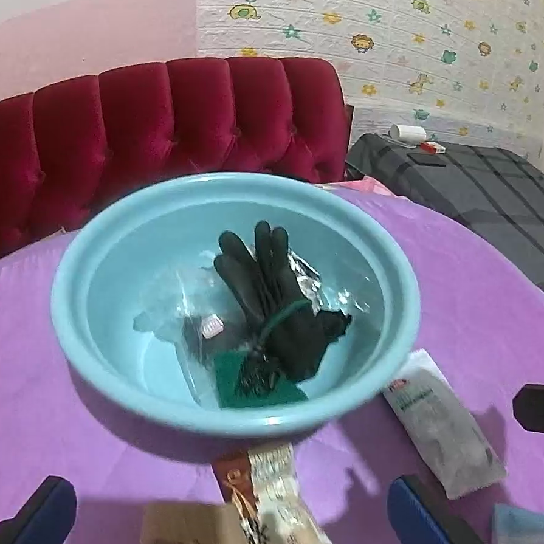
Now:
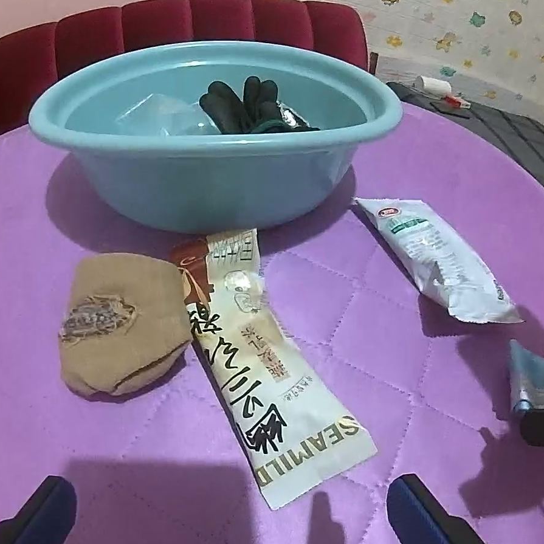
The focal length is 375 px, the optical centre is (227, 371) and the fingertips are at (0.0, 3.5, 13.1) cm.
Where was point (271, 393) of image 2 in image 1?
out of view
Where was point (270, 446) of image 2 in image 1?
out of view
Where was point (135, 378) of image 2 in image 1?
out of view
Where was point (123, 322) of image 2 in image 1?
out of view
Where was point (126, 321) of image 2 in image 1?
out of view
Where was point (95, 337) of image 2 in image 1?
out of view
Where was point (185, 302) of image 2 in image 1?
[240, 523]
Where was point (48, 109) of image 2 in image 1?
[67, 295]
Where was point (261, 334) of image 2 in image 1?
[302, 542]
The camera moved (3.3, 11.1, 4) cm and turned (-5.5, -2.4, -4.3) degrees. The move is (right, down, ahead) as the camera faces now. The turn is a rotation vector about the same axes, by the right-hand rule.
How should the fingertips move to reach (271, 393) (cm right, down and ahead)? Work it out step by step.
Match in image 1: out of view, so can't triangulate
Depth by eye: about 17.0 cm
Right of the camera = (x - centre x) * depth / focal length = (271 - 227) * 17.0 / 375 = 2.0 cm
Down from the camera = (y - centre y) * depth / focal length = (393 - 371) * 17.0 / 375 = 1.0 cm
From the fingertips = (right, down, depth) - fingertips = (2.0, 1.0, 17.0) - (0.0, 3.5, 13.1) = (2.0, -2.5, 3.9) cm
Would the fingertips close on that exact spot? no
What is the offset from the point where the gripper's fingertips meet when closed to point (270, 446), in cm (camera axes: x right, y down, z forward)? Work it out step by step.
Match in image 1: out of view, so can't triangulate
Depth by eye: about 16.7 cm
Right of the camera = (x - centre x) * depth / focal length = (270 - 227) * 16.7 / 375 = 1.9 cm
Down from the camera = (y - centre y) * depth / focal length = (446 - 371) * 16.7 / 375 = 3.3 cm
From the fingertips = (right, down, depth) - fingertips = (1.9, 3.3, 16.7) - (0.0, 3.5, 13.1) = (1.9, -0.2, 3.6) cm
Would the fingertips close on that exact spot? no
